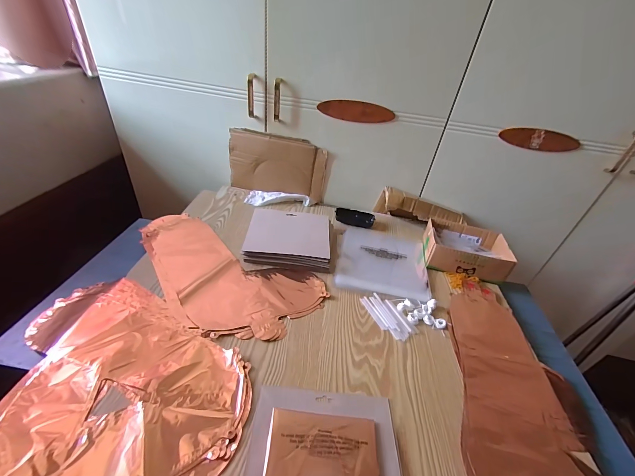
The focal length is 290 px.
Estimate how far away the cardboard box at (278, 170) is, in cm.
82.5
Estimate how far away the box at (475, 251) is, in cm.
70.5
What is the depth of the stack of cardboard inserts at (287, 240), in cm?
69.0
